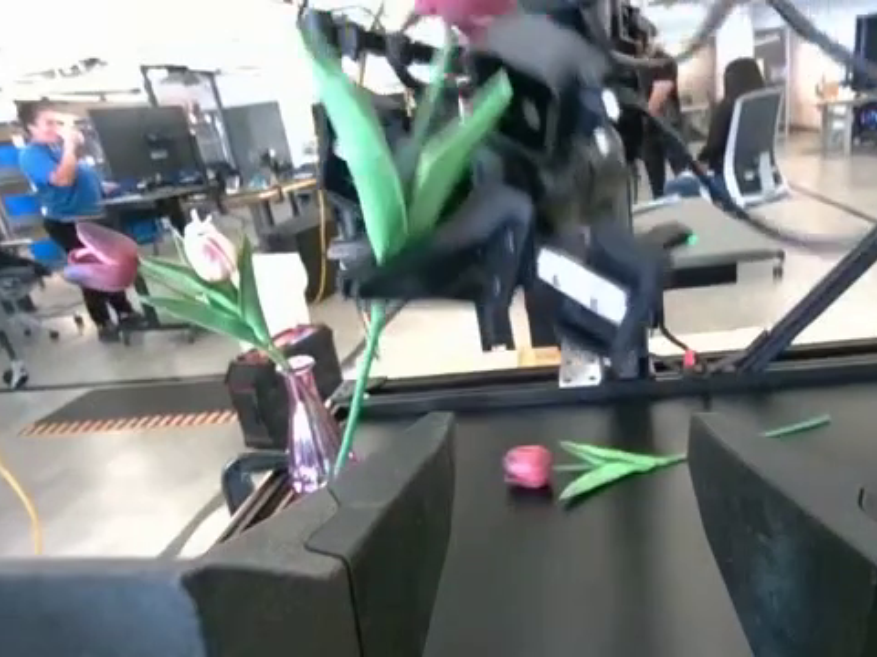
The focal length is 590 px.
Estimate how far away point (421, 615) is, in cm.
8.3
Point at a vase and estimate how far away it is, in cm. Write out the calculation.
Pixel: (316, 437)
Edge pixels: (288, 426), (337, 422)
Size in the image = √((337 - 288)² + (426 - 422)²) = 49 px
Real size ≈ 4.4 cm
Depth = focal length · real size / size in the image = 590 · 4.4 / 49 = 53.0 cm
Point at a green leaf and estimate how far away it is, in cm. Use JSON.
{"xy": [446, 156], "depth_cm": 25.0}
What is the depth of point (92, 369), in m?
3.601
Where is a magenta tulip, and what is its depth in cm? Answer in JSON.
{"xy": [101, 271], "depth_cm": 42.3}
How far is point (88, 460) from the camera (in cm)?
252.7
